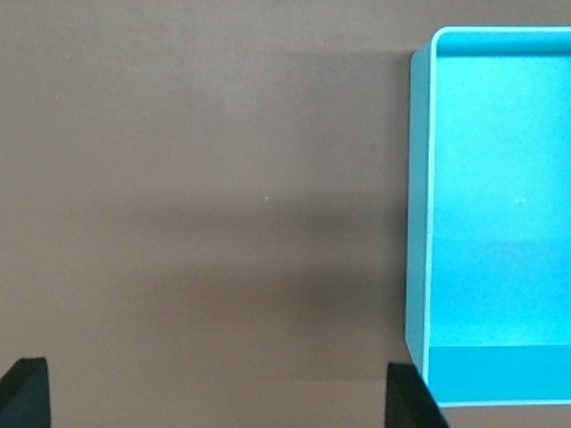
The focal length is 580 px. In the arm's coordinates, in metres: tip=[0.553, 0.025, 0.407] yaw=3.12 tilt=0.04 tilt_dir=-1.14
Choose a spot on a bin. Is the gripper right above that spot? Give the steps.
Bin: pixel (420, 210)
Going straight down, the gripper lands at: (253, 194)
Gap right in the image ≈ 0.152 m
Gap up in the image ≈ -0.009 m
Image right, in the arm's axes = (cos(yaw), sin(yaw)) = (cos(3.12), sin(3.12)) = (-1.000, 0.022)
Image up, in the arm's axes = (-sin(yaw), cos(yaw)) = (-0.022, -1.000)
Move = gap right × image right + gap up × image up = 0.152 × (-1.000, 0.022) + (-0.009) × (-0.022, -1.000) = (-0.152, 0.012) m
Target = tip + move = (0.553, 0.025) + (-0.152, 0.012) = (0.401, 0.037) m
Distance to move = √((-0.152)² + 0.012²) = 0.152 m
Lined up (within 0.02 m)? 0.152 ≥ 0.02, so no
